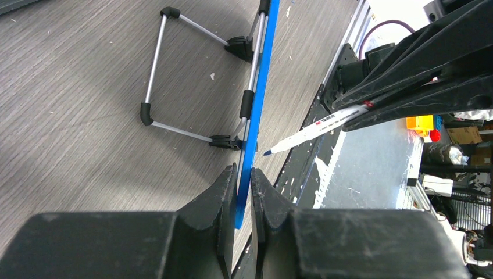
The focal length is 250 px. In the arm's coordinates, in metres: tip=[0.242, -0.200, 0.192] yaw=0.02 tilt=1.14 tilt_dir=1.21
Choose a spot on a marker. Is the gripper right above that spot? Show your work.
Marker: pixel (332, 121)
Where the gripper would land: (146, 173)
Gap right in the image ≈ 0.068 m
Gap up in the image ≈ 0.036 m
Image right, in the arm's axes = (cos(yaw), sin(yaw)) = (cos(0.02), sin(0.02)) = (1.000, 0.020)
Image up, in the arm's axes = (-sin(yaw), cos(yaw)) = (-0.020, 1.000)
Move = gap right · image right + gap up · image up = 0.068 · (1.000, 0.020) + 0.036 · (-0.020, 1.000) = (0.067, 0.037) m
Target = tip + move = (0.242, -0.200) + (0.067, 0.037) = (0.309, -0.163) m
Distance to move = √(0.067² + 0.037²) = 0.077 m
Lined up (within 0.02 m)? 0.077 ≥ 0.02, so no
